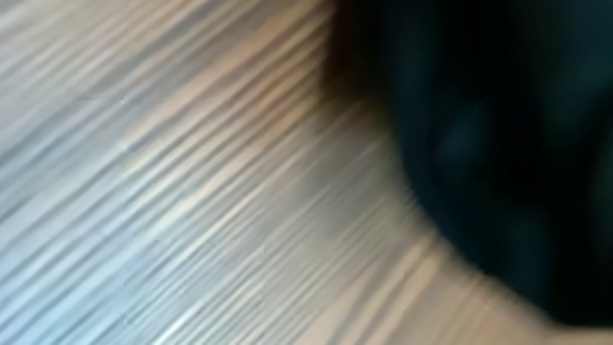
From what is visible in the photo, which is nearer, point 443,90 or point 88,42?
point 88,42

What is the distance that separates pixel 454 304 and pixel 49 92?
0.477 feet

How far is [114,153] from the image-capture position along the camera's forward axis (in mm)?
138

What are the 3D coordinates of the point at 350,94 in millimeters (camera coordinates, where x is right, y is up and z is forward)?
(11, 18, 170)

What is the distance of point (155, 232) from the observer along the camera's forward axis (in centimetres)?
14.8

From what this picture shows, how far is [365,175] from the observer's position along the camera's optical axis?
181 millimetres

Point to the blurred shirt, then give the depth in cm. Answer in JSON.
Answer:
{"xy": [581, 62], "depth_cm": 15.5}

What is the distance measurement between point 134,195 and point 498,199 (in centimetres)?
8.3

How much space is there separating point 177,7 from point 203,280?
5.8 cm

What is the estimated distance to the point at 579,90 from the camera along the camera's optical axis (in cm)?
15.5

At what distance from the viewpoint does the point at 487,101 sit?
0.523 feet

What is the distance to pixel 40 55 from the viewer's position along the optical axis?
0.410ft

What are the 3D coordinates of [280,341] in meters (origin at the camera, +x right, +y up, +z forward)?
(-0.006, -0.043, 0.180)

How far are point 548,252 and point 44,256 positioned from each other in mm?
112

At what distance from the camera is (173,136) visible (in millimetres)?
144

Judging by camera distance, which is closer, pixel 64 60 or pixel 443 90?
pixel 64 60

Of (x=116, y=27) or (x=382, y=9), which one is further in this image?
(x=382, y=9)

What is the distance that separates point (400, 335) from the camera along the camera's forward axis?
0.693 ft
